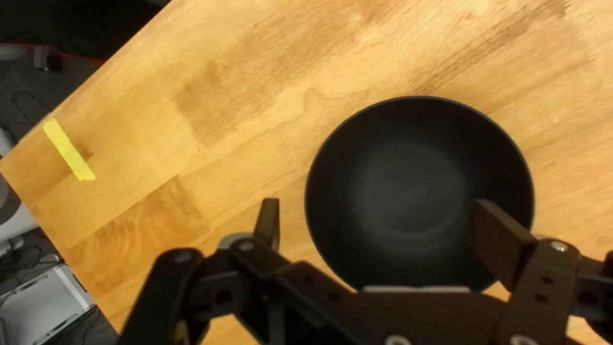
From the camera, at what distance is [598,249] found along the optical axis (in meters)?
0.33

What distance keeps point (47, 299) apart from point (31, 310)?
63 millimetres

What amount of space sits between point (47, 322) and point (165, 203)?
149.9cm

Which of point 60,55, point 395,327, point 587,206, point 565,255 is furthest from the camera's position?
point 60,55

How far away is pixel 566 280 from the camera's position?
0.09m

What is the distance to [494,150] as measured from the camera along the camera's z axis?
286 millimetres

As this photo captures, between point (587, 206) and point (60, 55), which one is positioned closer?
point (587, 206)

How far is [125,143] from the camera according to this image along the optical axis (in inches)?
16.49

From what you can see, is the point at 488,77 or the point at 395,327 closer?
the point at 395,327

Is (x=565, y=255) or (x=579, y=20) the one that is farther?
(x=579, y=20)

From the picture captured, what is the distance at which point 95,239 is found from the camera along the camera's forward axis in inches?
18.35

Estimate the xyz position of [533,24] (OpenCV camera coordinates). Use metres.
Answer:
(0.190, -0.126, 0.297)

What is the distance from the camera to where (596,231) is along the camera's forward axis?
325 mm

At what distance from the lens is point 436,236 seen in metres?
0.35

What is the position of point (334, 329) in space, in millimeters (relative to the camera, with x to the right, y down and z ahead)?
(6, 33, 75)

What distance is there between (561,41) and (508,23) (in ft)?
0.15

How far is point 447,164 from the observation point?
335mm

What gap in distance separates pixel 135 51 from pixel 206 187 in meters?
0.17

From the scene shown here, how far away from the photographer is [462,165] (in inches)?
12.90

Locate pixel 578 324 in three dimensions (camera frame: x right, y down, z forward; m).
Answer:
(0.267, 0.149, 0.347)

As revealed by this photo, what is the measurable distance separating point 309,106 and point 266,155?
0.07 meters

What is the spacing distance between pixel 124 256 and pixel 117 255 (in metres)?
0.01

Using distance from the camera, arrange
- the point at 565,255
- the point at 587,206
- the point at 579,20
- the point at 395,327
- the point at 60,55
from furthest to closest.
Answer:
the point at 60,55 > the point at 587,206 > the point at 579,20 > the point at 565,255 > the point at 395,327
